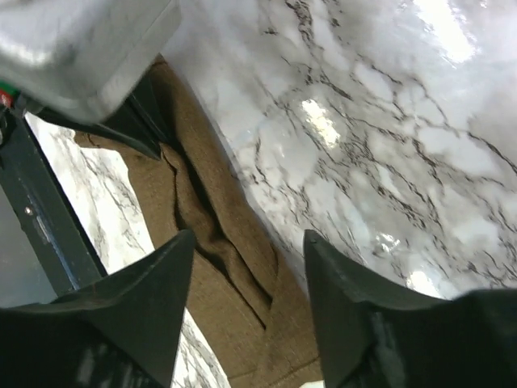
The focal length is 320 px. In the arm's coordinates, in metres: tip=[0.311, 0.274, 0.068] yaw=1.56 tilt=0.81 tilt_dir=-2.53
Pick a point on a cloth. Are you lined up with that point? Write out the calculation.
Cloth: pixel (248, 306)
Going straight down, the gripper lands at: (295, 209)
Error right in the image ≈ -0.022 m
Error up in the image ≈ -0.062 m
Image right, in the arm's axes = (cos(yaw), sin(yaw)) = (cos(1.56), sin(1.56)) = (0.011, 1.000)
Image up, in the arm's axes = (-sin(yaw), cos(yaw)) = (-1.000, 0.011)
Move = error right × image right + error up × image up = -0.022 × (0.011, 1.000) + (-0.062) × (-1.000, 0.011) = (0.062, -0.023) m
New position = tip + move = (0.311, 0.274) + (0.062, -0.023) = (0.373, 0.251) m
Length of the move = √(0.062² + (-0.023)²) = 0.066 m
Lined up (within 0.02 m)? 0.066 ≥ 0.02, so no
